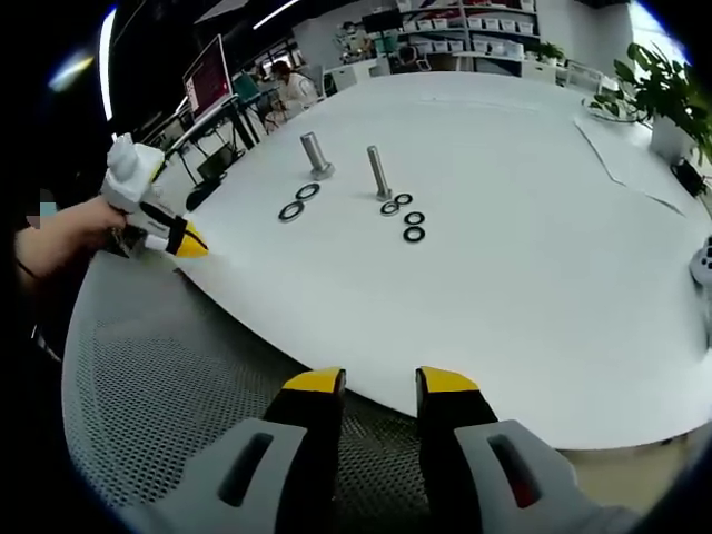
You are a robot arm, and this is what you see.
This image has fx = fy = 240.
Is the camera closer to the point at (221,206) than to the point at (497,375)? no
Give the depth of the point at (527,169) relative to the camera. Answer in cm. about 22.1cm
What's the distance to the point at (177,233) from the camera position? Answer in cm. about 23.4cm
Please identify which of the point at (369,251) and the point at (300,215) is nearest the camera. the point at (369,251)
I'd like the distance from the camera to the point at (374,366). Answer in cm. about 14.3cm
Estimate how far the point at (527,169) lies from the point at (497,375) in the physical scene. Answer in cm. about 24.2cm
